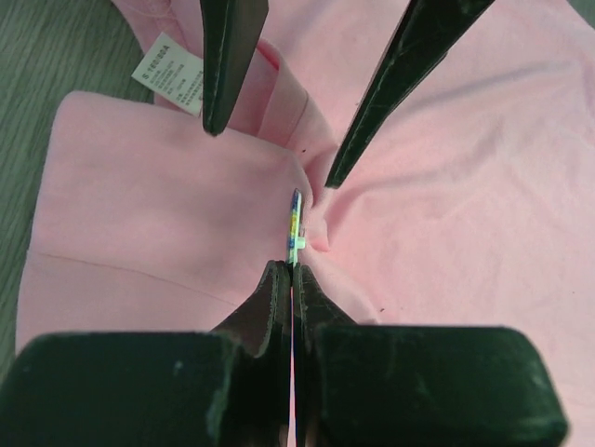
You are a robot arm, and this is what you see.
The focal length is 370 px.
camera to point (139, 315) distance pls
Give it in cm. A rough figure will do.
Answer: 19 centimeters
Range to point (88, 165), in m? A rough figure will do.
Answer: 0.18 meters
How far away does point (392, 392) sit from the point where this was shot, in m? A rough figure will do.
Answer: 0.03 meters
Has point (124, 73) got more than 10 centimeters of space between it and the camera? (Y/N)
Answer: Y
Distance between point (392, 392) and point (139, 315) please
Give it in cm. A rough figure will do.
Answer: 19 centimeters
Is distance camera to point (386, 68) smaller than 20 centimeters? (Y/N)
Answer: Y
